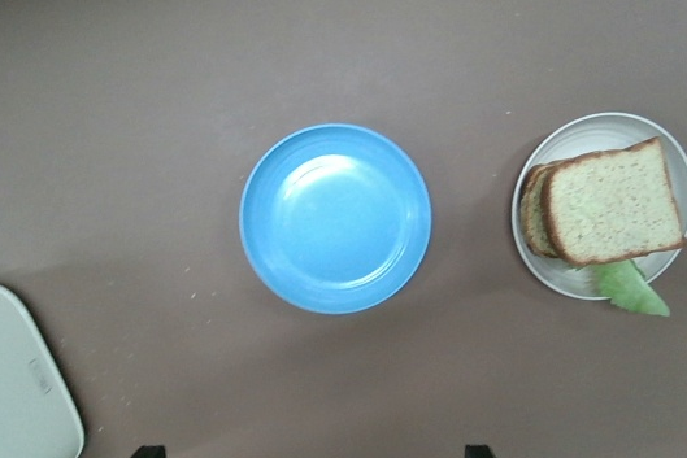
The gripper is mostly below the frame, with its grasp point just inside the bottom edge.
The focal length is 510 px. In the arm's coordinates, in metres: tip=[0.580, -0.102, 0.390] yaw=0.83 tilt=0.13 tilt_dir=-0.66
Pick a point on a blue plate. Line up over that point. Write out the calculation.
Blue plate: at (335, 214)
Spot straight below the gripper: (336, 245)
Offset right in the image ≈ -0.001 m
Offset up in the image ≈ 0.033 m
Image right, in the arm's axes = (cos(yaw), sin(yaw)) = (cos(0.83), sin(0.83)) = (0.675, 0.738)
Image up, in the arm's axes = (-sin(yaw), cos(yaw)) = (-0.738, 0.675)
Move = offset right × image right + offset up × image up = -0.001 × (0.675, 0.738) + 0.033 × (-0.738, 0.675) = (-0.025, 0.022) m
Target = tip + move = (0.580, -0.102) + (-0.025, 0.022) = (0.555, -0.080) m
Distance to move = √((-0.025)² + 0.022²) = 0.033 m
Already lined up (within 0.02 m)? 0.033 ≥ 0.02, so no
